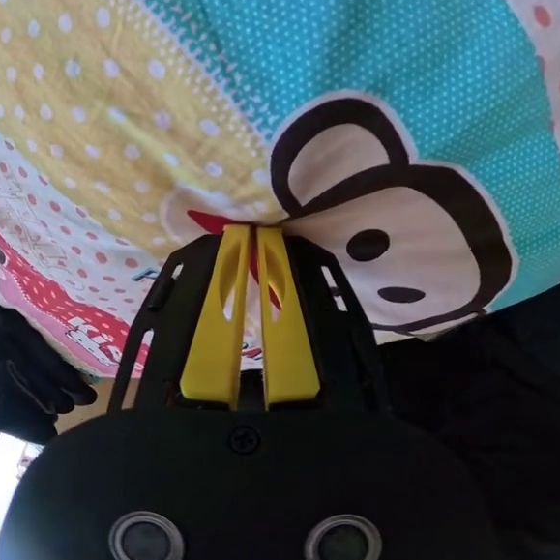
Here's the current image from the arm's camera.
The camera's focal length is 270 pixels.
Query: the depth at the point at (228, 19)?
Result: 6.4 cm
Query: Which sits further from the lens, the point at (373, 314) or the point at (252, 3)?
Result: the point at (373, 314)
Query: Along the camera's viewing axis, how much farther is the point at (89, 346) than the point at (292, 414)?
Result: 28.0 cm
Query: What's the range from the camera to the point at (249, 63)?
Result: 7.6 cm
Query: How far into the scene is the point at (364, 23), counting from the camera?
Result: 6.3 cm
Query: Measure the point at (252, 3) to the point at (228, 19), straight line.
Result: 1.1 cm
